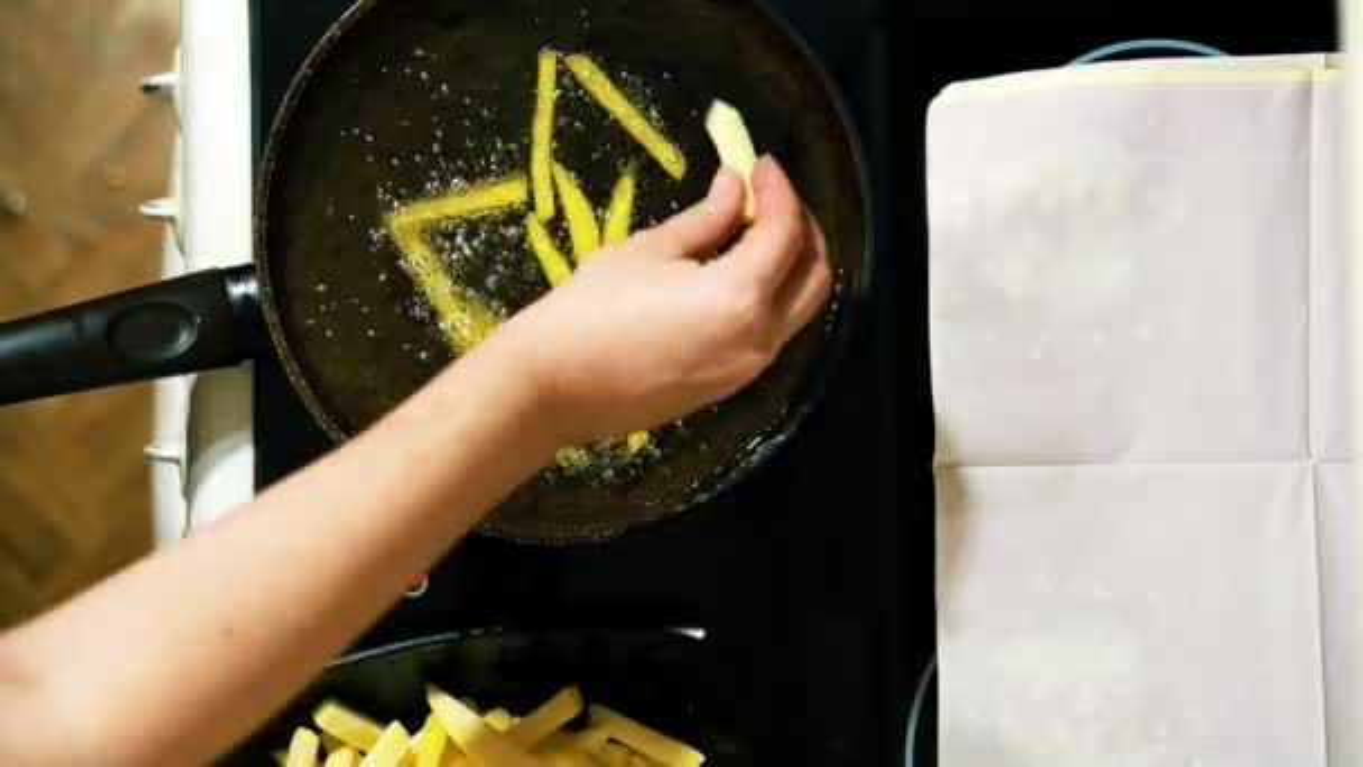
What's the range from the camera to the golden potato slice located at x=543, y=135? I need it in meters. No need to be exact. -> roughly 0.86 m
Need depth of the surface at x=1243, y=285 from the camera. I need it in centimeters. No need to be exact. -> roughly 89 cm
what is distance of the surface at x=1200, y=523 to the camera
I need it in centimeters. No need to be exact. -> roughly 90 cm
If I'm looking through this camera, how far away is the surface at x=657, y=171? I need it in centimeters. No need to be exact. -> roughly 86 cm
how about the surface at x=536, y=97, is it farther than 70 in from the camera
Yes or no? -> no
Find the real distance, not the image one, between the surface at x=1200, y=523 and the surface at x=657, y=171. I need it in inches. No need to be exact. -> roughly 12 in
